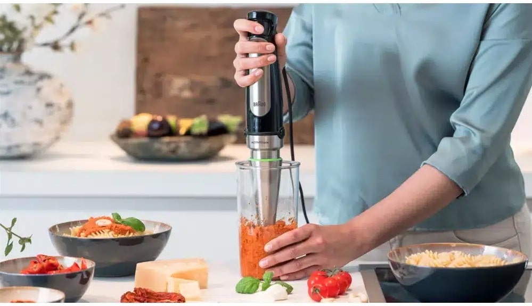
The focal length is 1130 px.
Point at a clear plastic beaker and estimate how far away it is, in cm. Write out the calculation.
Pixel: (264, 208)
Edges: (248, 275), (275, 163)
Span in the image = √((275 − 248)² + (275 − 163)²) = 115 px
Actual span ≈ 16.5 cm
Distance from the camera = focal length × actual span ÷ span in the image = 1130 × 16.5 ÷ 115 = 162.1 cm
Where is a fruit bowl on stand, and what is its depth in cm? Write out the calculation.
Pixel: (175, 136)
Edges: (111, 139), (236, 135)
Span in the image = √((236 − 111)² + (139 − 135)²) = 125 px
Actual span ≈ 29.6 cm
Distance from the camera = focal length × actual span ÷ span in the image = 1130 × 29.6 ÷ 125 = 267.6 cm
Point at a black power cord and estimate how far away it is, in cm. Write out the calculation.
Pixel: (292, 138)
Edges: (284, 68), (307, 223)
Span in the image = √((307 − 284)² + (223 − 68)²) = 157 px
Actual span ≈ 24.2 cm
Distance from the camera = focal length × actual span ÷ span in the image = 1130 × 24.2 ÷ 157 = 174.2 cm
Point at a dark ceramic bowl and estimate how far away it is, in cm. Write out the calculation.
Pixel: (458, 276)
Edges: (392, 271), (522, 275)
Span in the image = √((522 − 392)² + (275 − 271)²) = 130 px
Actual span ≈ 16.6 cm
Distance from the camera = focal length × actual span ÷ span in the image = 1130 × 16.6 ÷ 130 = 144.3 cm
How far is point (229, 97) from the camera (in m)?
3.13
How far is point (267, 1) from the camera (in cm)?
305.8
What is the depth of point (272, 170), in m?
1.61
